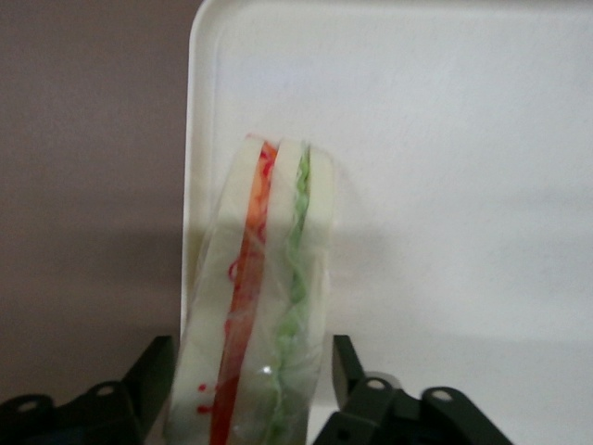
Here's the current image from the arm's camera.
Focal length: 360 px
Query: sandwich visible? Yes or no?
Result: Yes
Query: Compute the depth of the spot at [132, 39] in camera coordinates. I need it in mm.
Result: 194 mm
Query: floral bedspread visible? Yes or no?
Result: No
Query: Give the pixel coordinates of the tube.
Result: Not visible
